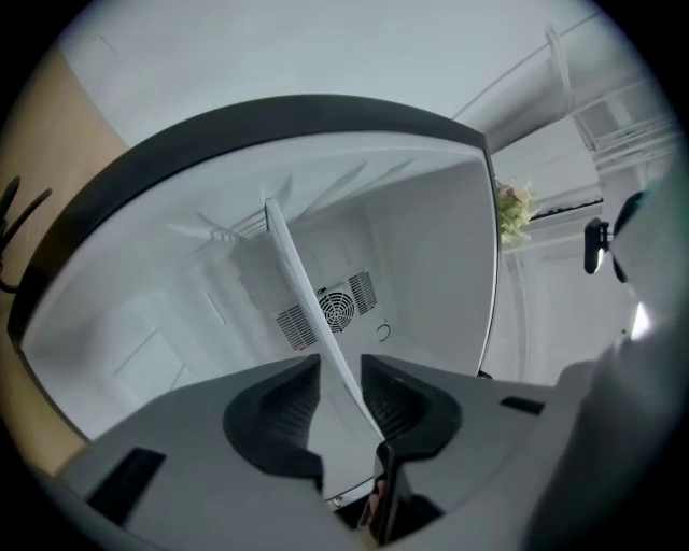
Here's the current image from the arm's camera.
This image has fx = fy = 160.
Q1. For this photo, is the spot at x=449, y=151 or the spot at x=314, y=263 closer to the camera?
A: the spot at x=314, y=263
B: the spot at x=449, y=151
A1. B

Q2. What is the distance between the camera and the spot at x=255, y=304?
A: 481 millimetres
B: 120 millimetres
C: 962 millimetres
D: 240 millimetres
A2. D

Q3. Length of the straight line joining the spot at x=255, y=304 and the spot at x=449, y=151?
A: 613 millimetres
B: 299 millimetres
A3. B

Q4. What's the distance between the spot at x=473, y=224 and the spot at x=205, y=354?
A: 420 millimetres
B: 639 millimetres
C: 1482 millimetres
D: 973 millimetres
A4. A

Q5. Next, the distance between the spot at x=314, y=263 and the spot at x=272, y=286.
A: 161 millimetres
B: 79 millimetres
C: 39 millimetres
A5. B

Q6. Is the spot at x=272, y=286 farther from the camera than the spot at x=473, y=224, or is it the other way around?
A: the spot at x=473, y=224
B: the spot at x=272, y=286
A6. B

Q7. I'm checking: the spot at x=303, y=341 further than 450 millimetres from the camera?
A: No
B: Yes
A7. A

